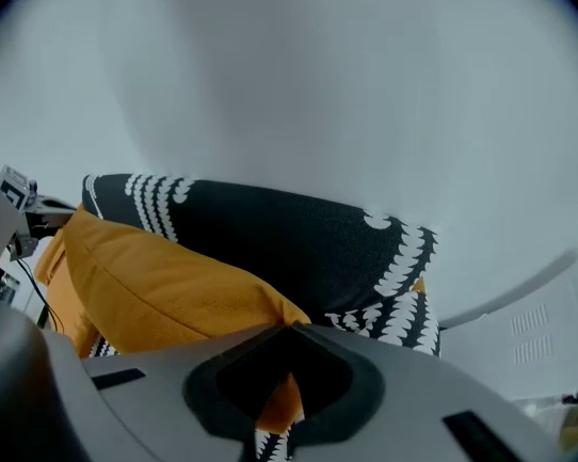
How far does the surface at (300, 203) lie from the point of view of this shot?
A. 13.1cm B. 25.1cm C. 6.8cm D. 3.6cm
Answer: B. 25.1cm
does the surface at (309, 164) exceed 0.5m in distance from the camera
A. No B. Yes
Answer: A. No
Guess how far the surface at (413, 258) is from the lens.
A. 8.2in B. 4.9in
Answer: A. 8.2in
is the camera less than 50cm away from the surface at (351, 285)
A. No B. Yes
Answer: B. Yes
